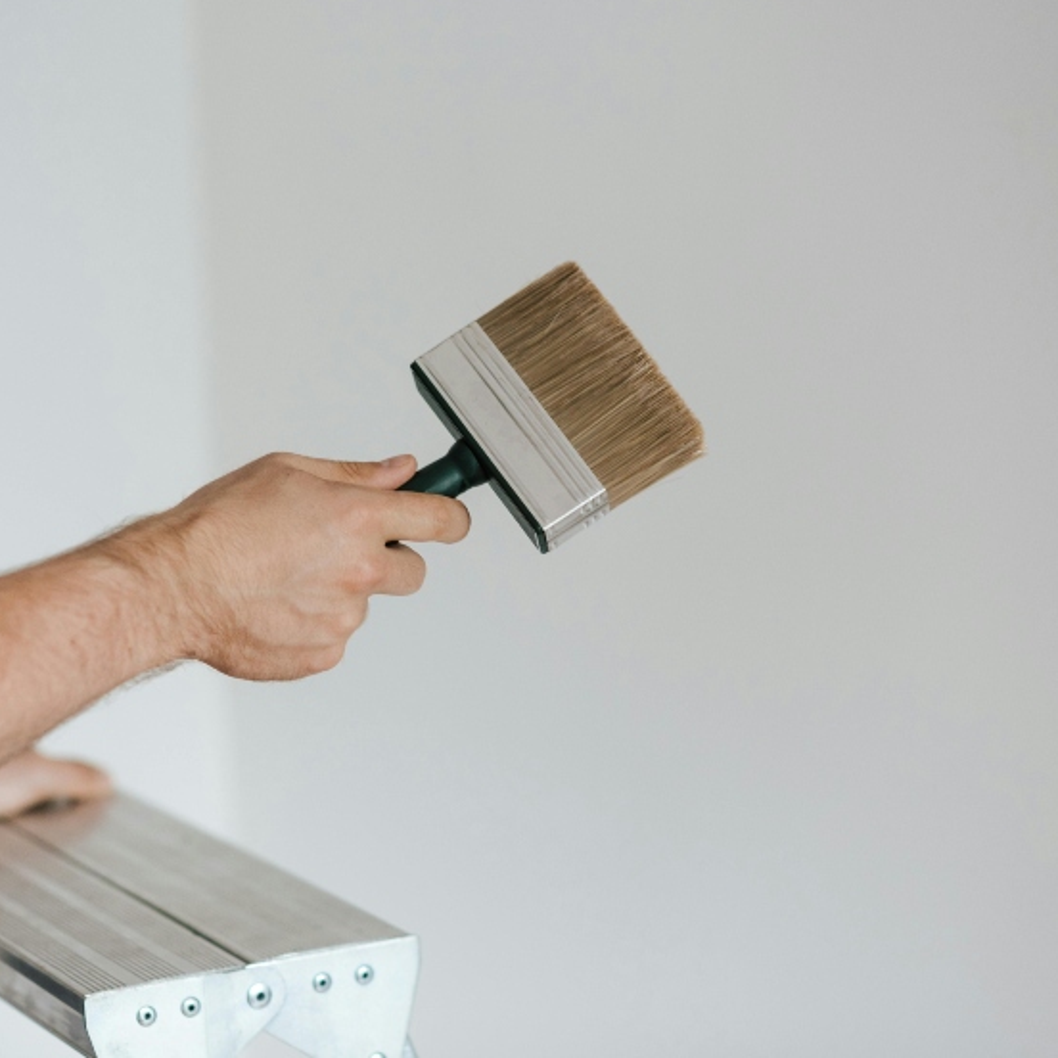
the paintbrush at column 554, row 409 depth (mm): 985
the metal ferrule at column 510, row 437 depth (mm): 976
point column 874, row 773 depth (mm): 1384
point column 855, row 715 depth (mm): 1390
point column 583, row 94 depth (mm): 1460
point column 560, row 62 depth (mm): 1470
